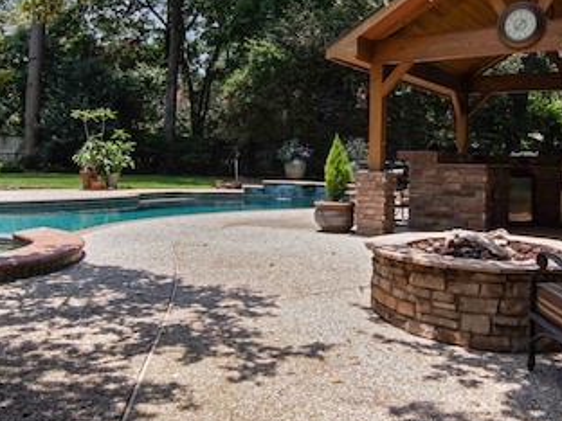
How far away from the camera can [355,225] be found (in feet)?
30.9

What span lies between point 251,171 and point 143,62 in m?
9.38

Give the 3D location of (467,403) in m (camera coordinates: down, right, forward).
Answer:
(1.03, 1.00, 3.17)

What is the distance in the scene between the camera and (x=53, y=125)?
22.5 meters

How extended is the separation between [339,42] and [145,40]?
22.0 m

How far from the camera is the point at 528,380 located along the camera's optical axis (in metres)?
3.49

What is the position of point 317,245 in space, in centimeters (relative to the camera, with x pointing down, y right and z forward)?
(48, 54, 831)

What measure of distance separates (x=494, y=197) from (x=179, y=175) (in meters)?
16.8

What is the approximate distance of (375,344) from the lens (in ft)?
13.6

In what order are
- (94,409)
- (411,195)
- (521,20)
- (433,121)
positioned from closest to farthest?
(94,409) < (521,20) < (411,195) < (433,121)

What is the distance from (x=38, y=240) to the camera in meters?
7.51

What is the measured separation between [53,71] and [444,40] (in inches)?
788

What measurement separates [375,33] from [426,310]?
17.8 ft

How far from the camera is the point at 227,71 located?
26134 millimetres

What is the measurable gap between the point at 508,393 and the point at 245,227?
23.3ft

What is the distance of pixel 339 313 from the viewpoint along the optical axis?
4917 millimetres

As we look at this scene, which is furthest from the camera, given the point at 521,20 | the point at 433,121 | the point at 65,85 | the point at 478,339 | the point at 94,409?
the point at 65,85

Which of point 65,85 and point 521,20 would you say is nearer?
point 521,20

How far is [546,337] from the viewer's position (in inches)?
145

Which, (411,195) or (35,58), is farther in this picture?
(35,58)

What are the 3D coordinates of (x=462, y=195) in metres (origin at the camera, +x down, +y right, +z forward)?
(-0.24, 2.70, 8.56)

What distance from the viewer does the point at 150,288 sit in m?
5.82

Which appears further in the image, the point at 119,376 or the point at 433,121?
the point at 433,121
